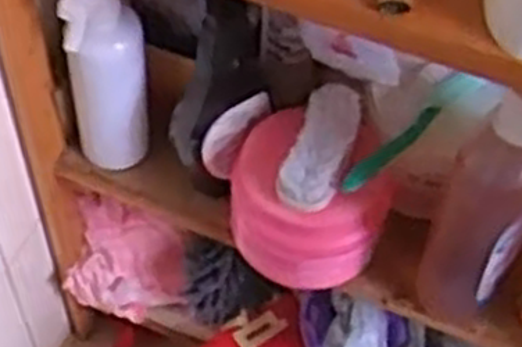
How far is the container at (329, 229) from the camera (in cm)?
87.6
